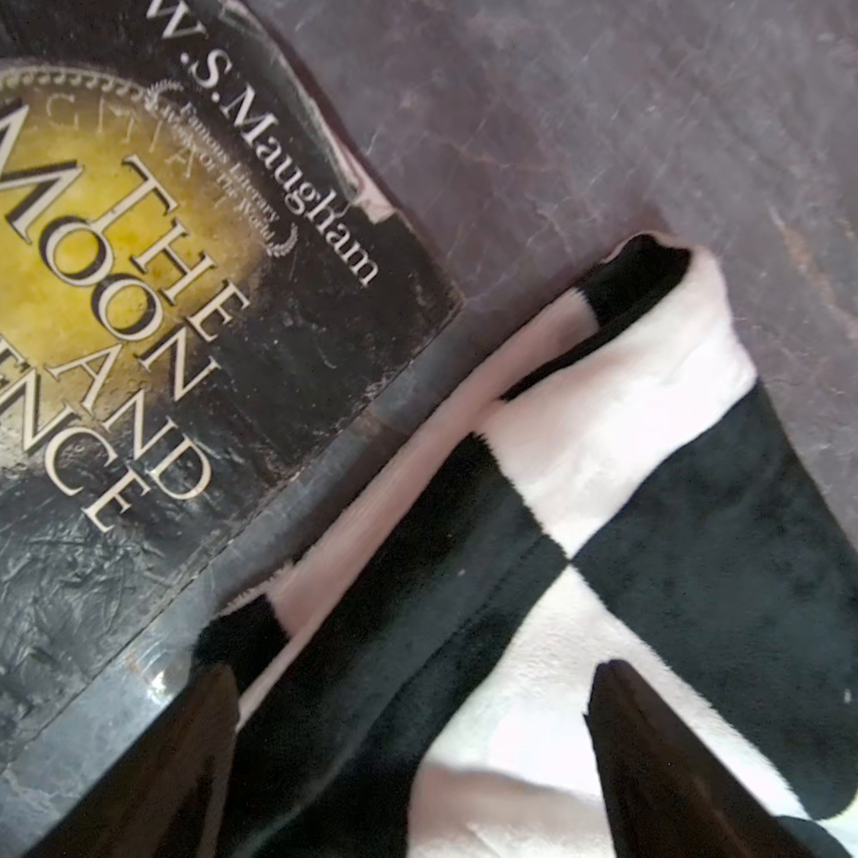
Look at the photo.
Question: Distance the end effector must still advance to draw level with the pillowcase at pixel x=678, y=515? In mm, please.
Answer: ~100 mm.

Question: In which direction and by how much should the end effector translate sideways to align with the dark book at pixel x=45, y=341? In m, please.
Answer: Left: 0.097 m.

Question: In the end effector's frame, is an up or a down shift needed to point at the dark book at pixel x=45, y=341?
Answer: Up.

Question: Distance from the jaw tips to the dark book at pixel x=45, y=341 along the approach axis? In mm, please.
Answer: ~64 mm.

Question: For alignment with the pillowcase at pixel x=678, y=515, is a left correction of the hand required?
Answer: No.

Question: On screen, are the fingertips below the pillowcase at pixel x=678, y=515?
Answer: Yes.

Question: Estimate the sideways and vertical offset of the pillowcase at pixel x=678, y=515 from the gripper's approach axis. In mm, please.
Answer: Right: 105 mm, down: 43 mm.

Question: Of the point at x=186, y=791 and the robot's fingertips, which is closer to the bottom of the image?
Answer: The point at x=186, y=791.

